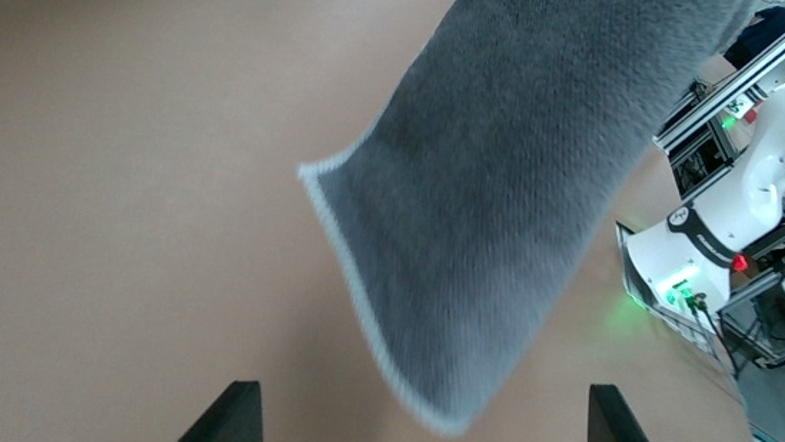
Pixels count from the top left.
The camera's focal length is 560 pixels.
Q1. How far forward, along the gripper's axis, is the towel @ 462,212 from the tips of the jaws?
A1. ~7.7 cm

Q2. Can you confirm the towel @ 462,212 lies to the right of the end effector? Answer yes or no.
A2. Yes

